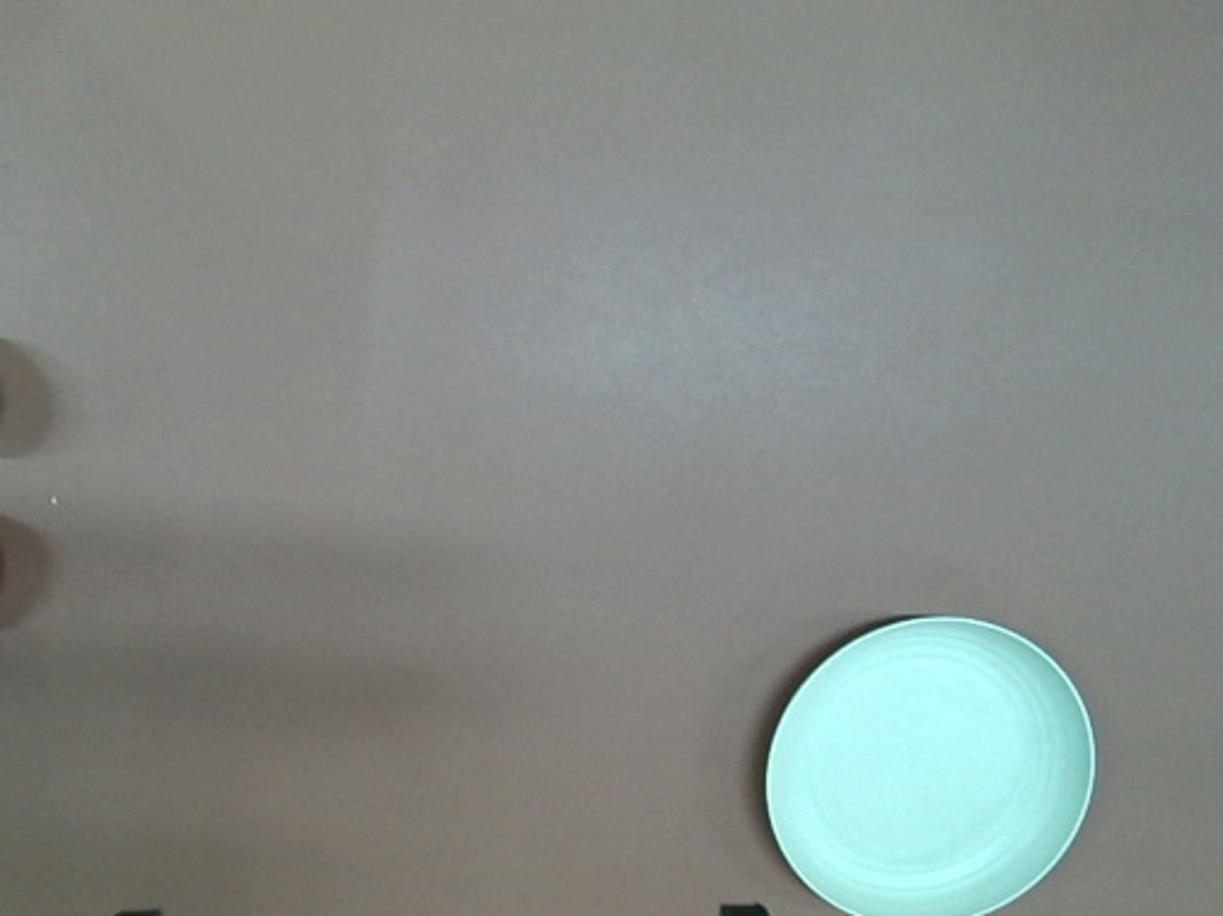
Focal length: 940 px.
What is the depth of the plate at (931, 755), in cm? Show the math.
True size ≈ 22.8 cm
Edges: (767, 772), (1093, 772)
Apparent size = 1093 - 767 = 326 px
Depth = focal length × true size / apparent size = 940 × 22.8 / 326 = 65.7 cm
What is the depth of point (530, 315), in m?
0.61
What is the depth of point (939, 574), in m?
0.63
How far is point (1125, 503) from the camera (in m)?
0.62
